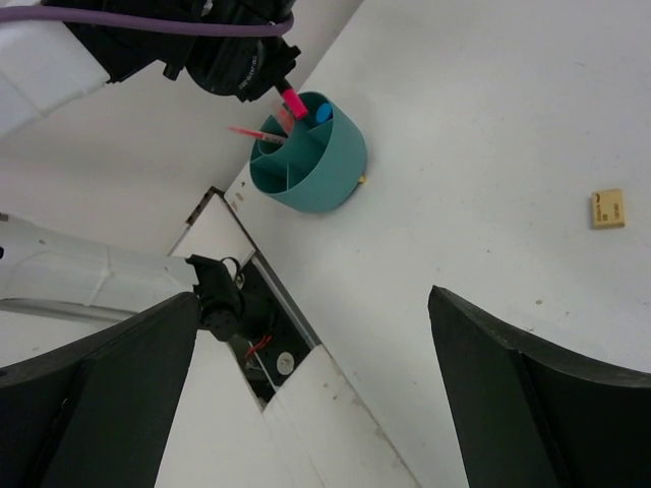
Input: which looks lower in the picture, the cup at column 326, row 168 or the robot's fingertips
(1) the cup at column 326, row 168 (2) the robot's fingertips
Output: 2
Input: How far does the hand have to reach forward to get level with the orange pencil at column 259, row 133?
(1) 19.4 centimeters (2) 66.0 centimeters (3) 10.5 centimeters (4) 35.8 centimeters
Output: 4
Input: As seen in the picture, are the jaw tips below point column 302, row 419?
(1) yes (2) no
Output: 2
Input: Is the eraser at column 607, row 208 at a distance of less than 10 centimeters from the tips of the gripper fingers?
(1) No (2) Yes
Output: 1
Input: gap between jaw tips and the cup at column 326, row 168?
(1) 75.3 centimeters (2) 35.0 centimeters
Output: 2
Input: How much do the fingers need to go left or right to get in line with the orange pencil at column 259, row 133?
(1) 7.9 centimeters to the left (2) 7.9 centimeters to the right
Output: 1
